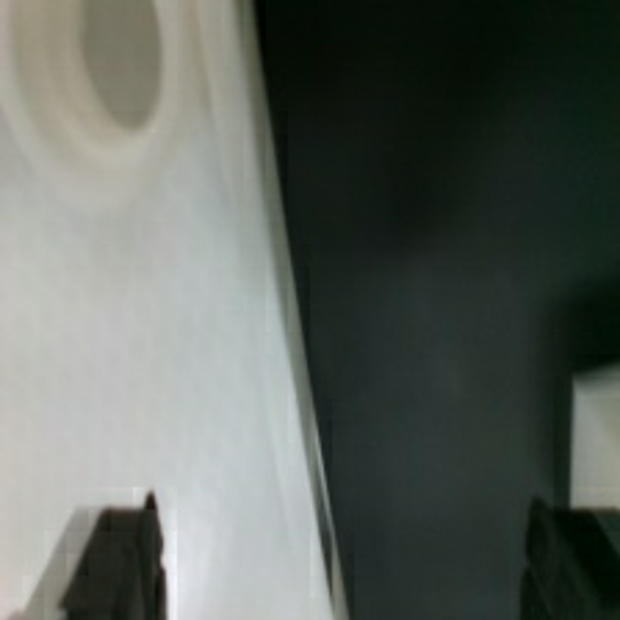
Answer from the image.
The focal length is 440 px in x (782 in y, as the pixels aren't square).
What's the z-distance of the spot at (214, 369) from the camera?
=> 121 millimeters.
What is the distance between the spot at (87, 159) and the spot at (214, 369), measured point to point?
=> 43 millimeters.
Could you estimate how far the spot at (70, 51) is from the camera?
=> 102 millimeters.
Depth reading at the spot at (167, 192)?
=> 110 millimeters.
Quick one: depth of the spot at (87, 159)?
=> 107 millimeters.
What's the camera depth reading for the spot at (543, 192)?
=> 115 millimeters.
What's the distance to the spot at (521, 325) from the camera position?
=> 123 millimeters.
